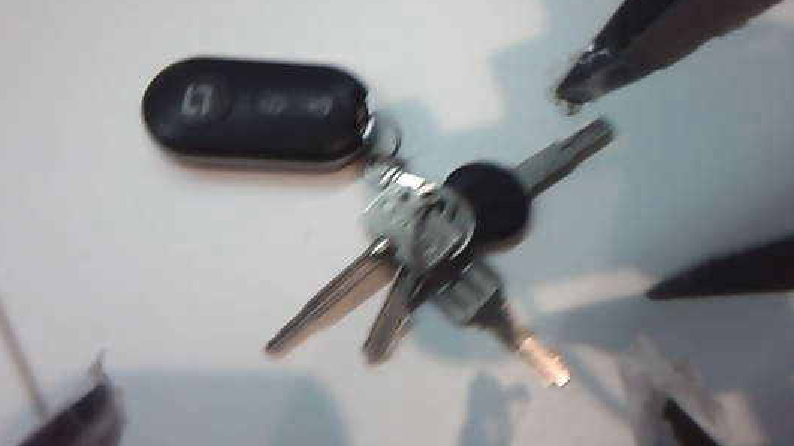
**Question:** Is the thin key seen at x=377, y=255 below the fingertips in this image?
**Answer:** No.

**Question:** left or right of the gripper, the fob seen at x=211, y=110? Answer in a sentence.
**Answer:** Aligning the TCP with the fob seen at x=211, y=110 requires a shift to the left.

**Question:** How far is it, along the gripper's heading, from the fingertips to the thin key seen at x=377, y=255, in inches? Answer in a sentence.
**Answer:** The approach depth from the fingertips to the thin key seen at x=377, y=255 is about 3.7 inches.

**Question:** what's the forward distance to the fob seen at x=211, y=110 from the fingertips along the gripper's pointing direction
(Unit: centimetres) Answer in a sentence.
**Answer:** Projected onto the approach axis, the distance from the fingertips to the fob seen at x=211, y=110 comes to 11.5 centimetres.

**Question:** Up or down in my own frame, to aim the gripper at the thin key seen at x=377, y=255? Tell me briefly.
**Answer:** It's down.

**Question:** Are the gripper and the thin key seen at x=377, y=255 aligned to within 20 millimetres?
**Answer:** No.

